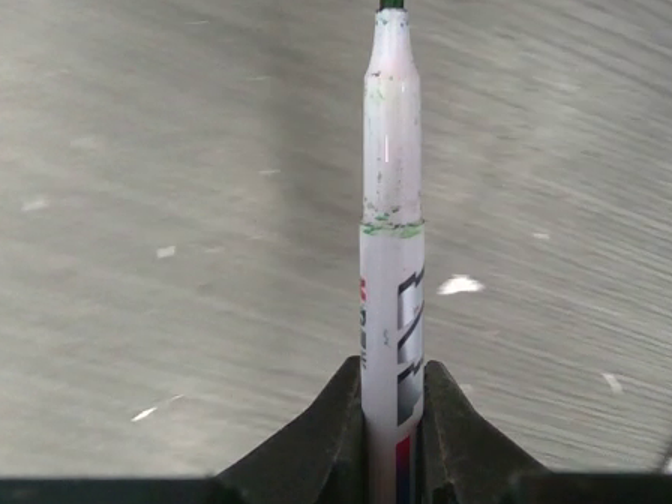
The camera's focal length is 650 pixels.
Input: What's the distance from my viewpoint to the spot at pixel (x=162, y=15)? I need it in centimeters.
Output: 15.7
Input: How far into the scene is the spot at pixel (x=273, y=11), counting from the camera? I need it in centimeters.
Output: 15.6
Input: Depth to the spot at pixel (x=78, y=449), please. I need it in centimeters.
Output: 21.2
Input: Compute the norm of the vector from the spot at pixel (x=261, y=314) to the spot at pixel (x=108, y=138). I need it in centimeters.
Output: 6.1
Input: Looking at this photo, what's the depth of the spot at pixel (x=531, y=255)? I need it in centimeters.
Output: 18.2
Input: Let me know the depth of the spot at pixel (x=108, y=192). I need it in centimeters.
Output: 17.6
Input: How far into the scene is the spot at pixel (x=261, y=314), counting from the camera? I need it in centimeters.
Output: 19.1
Input: Where along the depth axis is the spot at pixel (x=108, y=138), counting from the camera? I need it in centimeters.
Output: 17.0
